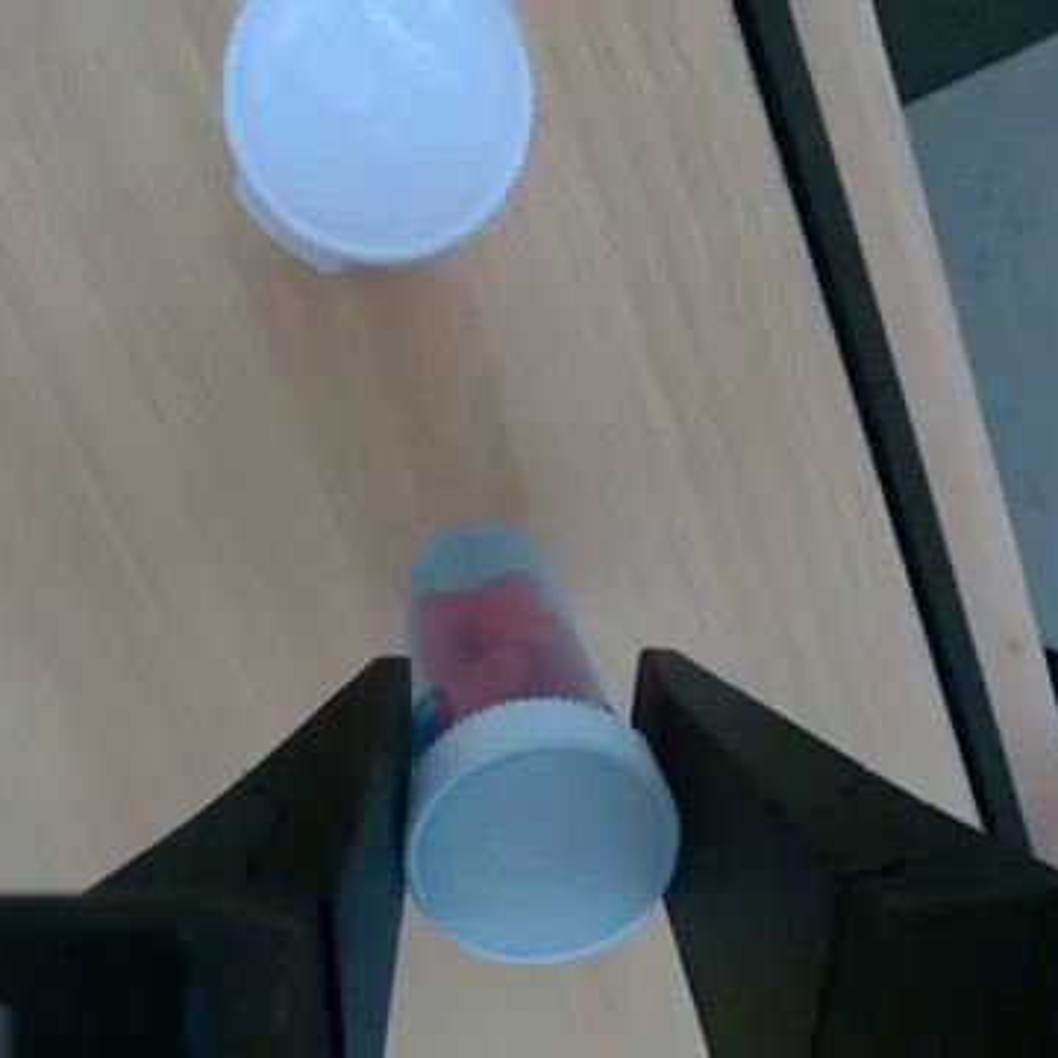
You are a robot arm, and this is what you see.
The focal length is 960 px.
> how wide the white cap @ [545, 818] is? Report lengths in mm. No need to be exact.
24 millimeters.
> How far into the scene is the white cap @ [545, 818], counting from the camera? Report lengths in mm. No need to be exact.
85 millimeters.
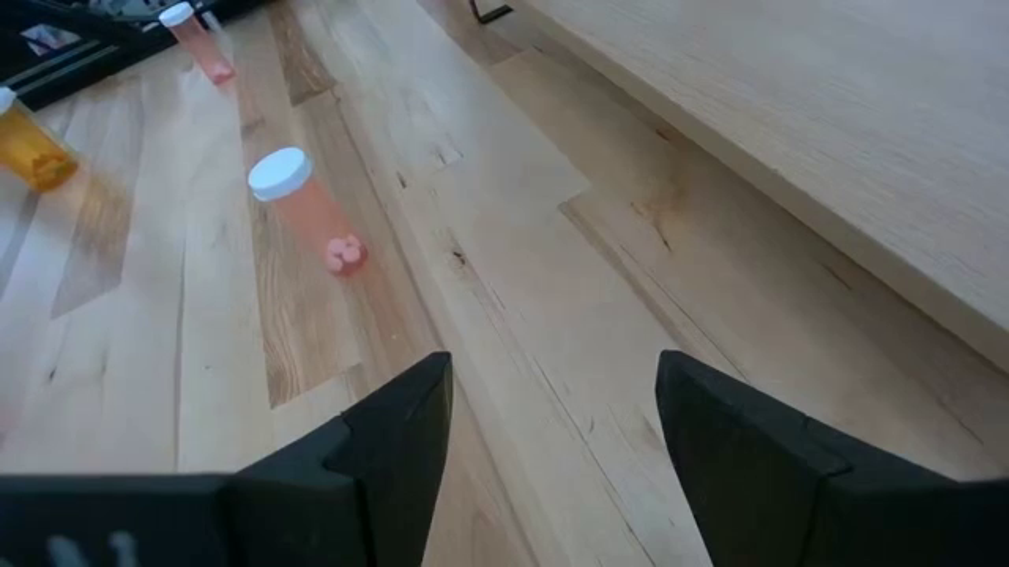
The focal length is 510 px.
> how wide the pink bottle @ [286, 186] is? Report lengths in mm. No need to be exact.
25 millimeters.
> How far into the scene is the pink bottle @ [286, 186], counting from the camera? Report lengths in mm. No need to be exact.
216 millimeters.
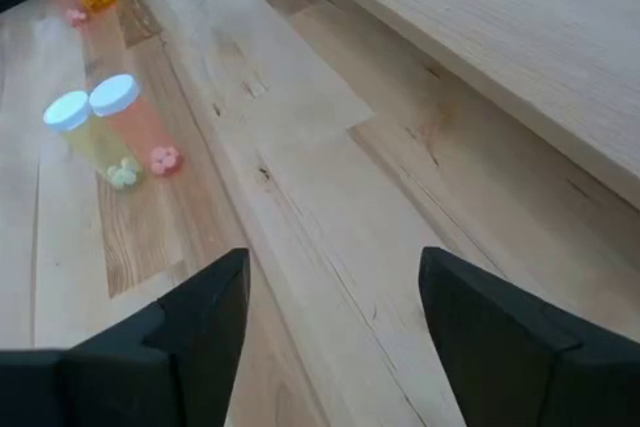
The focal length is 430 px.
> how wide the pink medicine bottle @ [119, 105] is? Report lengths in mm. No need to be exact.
25 millimeters.
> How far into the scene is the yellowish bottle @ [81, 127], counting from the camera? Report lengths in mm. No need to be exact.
234 millimeters.
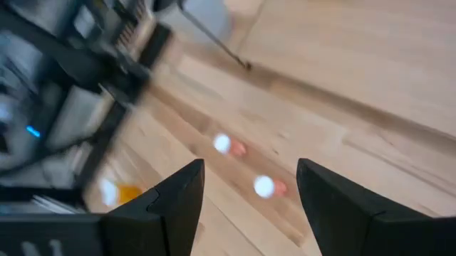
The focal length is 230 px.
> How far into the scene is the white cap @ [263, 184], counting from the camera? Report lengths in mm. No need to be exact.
304 millimeters.
